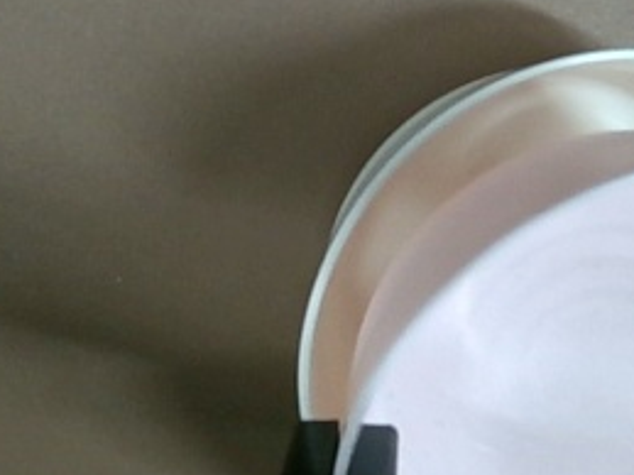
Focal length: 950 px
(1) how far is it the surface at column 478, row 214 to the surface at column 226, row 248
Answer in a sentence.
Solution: The real-world distance between the surface at column 478, row 214 and the surface at column 226, row 248 is approximately 56 millimeters.
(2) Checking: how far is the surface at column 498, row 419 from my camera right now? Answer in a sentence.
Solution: Measured from the camera, the surface at column 498, row 419 is 195 millimeters away.
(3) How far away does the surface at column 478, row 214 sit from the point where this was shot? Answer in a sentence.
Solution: The camera sees the surface at column 478, row 214 at a depth of 176 millimeters.
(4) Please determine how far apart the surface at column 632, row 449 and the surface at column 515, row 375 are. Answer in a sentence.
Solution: The surface at column 632, row 449 and the surface at column 515, row 375 sit about 33 millimeters from each other.
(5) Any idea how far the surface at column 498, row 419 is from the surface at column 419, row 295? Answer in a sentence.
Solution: The direct distance between the surface at column 498, row 419 and the surface at column 419, row 295 works out to 43 millimeters.
